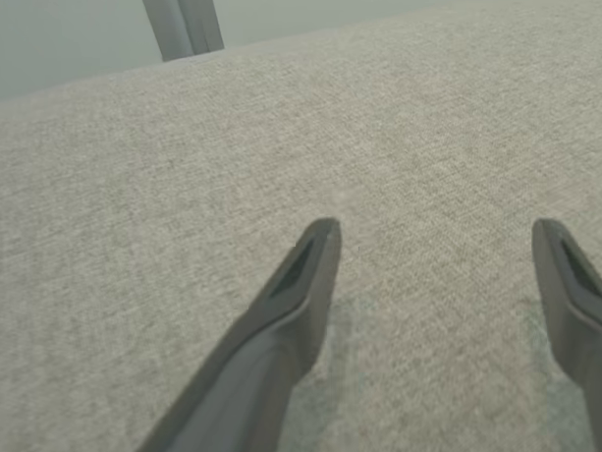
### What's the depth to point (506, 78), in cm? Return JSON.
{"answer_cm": 19.6}

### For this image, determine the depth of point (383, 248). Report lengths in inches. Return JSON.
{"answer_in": 5.1}

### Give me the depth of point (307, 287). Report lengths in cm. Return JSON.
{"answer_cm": 8.5}

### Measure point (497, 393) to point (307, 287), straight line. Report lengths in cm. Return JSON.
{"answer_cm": 4.6}

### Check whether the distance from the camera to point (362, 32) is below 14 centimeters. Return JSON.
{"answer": false}

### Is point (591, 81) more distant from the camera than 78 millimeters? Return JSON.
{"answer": true}

